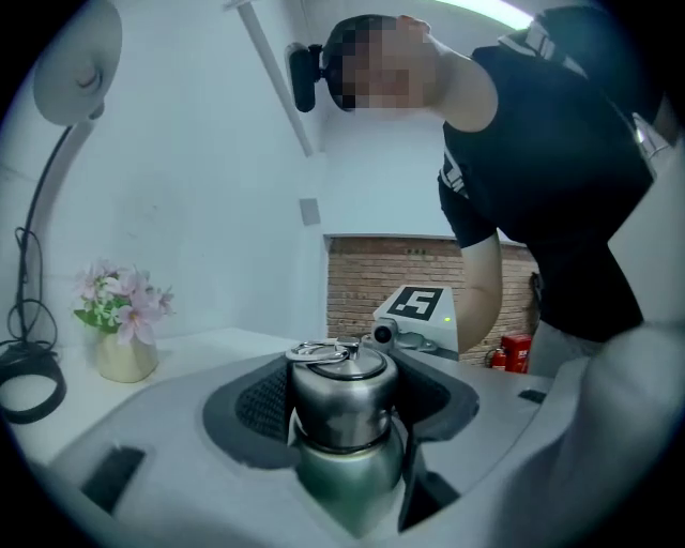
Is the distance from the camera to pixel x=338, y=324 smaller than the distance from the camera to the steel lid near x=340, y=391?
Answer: Nope
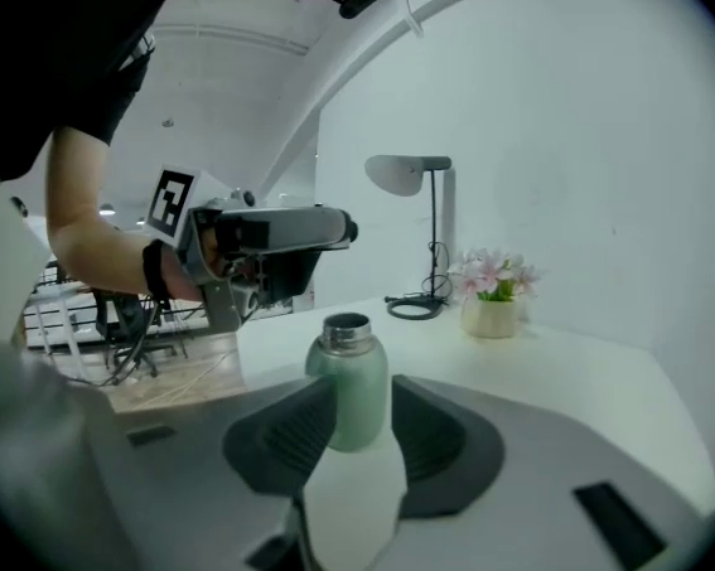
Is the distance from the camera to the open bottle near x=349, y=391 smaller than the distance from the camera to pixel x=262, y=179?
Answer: Yep
